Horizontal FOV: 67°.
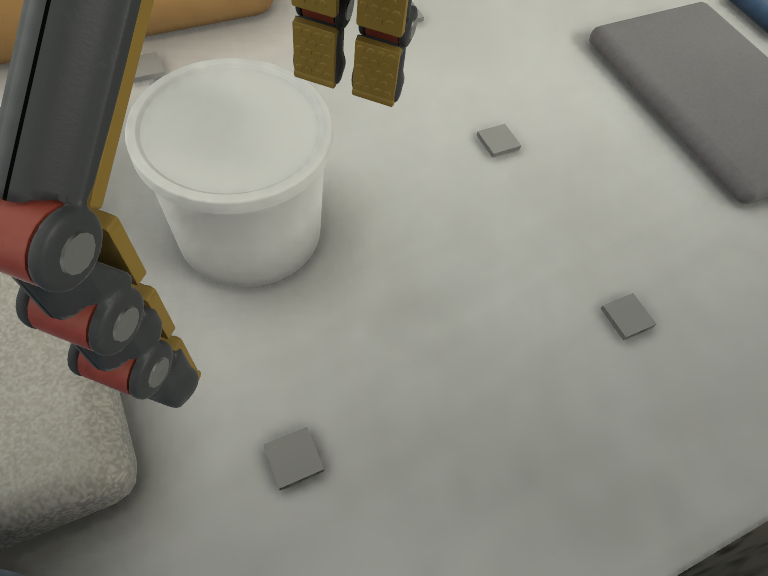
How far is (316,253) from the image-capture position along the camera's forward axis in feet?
1.217

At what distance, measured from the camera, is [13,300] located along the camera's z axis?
29.2cm

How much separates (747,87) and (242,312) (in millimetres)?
432

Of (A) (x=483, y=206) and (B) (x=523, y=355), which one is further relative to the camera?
(A) (x=483, y=206)

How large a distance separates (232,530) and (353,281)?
0.155 metres

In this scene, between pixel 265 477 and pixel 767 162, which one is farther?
pixel 767 162

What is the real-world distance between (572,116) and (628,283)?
0.505ft

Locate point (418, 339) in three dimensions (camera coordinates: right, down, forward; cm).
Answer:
(2.0, 3.1, 34.6)

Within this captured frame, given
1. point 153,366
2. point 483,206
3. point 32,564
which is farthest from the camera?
point 483,206

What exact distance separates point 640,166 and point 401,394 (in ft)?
0.856

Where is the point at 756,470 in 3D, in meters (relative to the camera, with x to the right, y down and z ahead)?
(0.206, 0.101, 0.322)

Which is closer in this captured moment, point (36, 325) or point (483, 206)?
point (36, 325)

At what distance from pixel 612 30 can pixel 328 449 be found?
0.418 metres

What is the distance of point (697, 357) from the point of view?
0.356 m

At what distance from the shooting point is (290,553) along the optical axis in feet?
0.920

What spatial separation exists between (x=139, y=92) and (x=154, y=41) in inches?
2.32

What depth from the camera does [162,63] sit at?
44.9 cm

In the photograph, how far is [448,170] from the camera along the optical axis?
1.371ft

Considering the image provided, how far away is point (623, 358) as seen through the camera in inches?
13.83

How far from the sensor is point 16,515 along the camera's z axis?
0.247 metres

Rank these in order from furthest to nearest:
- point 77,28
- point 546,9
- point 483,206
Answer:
point 546,9 → point 483,206 → point 77,28

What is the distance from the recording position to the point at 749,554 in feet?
1.370

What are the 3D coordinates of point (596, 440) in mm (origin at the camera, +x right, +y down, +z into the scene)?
(118, 84, 323)
